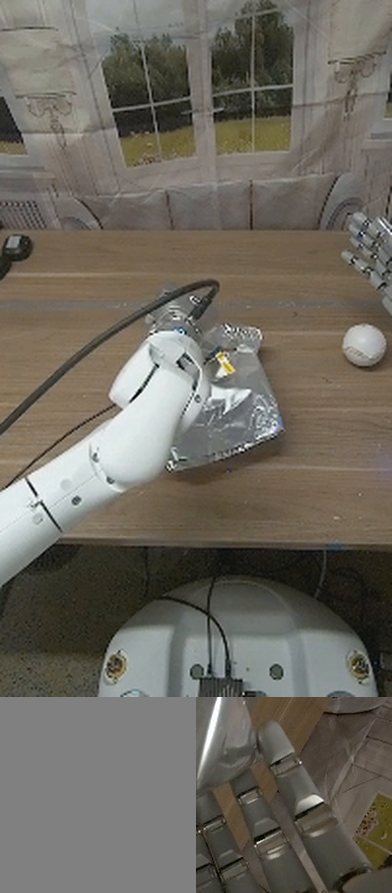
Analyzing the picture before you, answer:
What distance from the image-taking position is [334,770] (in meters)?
0.573

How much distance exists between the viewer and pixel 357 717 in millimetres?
589

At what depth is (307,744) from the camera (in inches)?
23.84

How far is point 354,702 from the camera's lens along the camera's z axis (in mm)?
598

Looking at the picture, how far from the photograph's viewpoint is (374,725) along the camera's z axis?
572mm

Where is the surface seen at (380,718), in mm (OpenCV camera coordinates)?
(141, -118, 574)

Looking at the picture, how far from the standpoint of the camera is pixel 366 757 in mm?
560

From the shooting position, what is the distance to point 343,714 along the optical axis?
0.598 m

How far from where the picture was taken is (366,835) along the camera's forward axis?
0.538m

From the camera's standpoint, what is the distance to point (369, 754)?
56.1 centimetres
